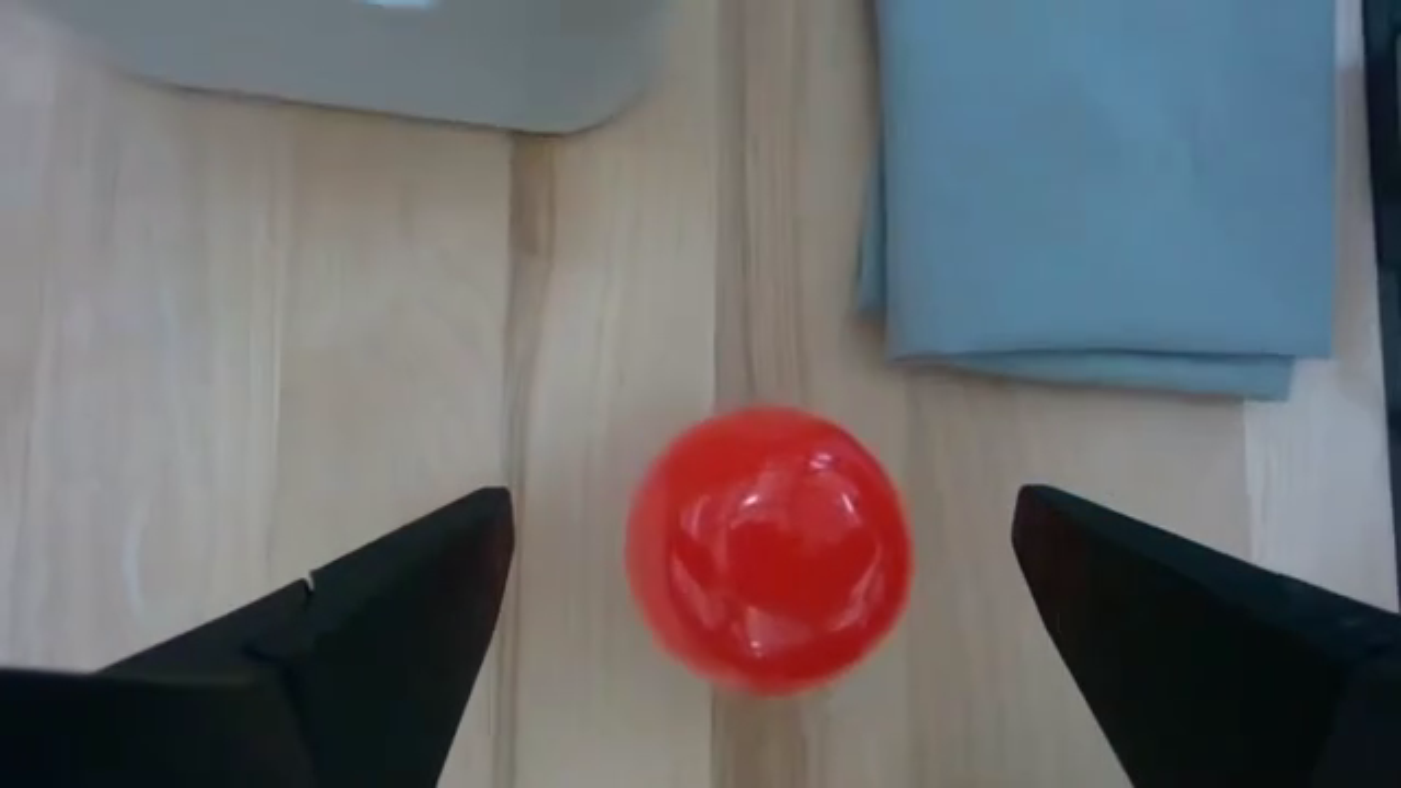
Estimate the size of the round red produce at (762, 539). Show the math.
True span ≈ 5.3 cm
Edge pixels: (704, 423), (832, 677)
Apparent span = √((832 − 704)² + (677 − 423)²) = 284 px
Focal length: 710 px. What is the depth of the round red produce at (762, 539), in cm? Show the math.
Depth = focal length × true span ÷ apparent span = 710 × 5.3 ÷ 284 = 13.2 cm
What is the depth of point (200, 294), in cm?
15.0
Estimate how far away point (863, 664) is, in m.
0.162
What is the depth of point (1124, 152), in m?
0.168
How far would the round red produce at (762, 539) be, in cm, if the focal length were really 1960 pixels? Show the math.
Depth = focal length × true span ÷ apparent span = 1960 × 5.3 ÷ 284 = 36.6 cm
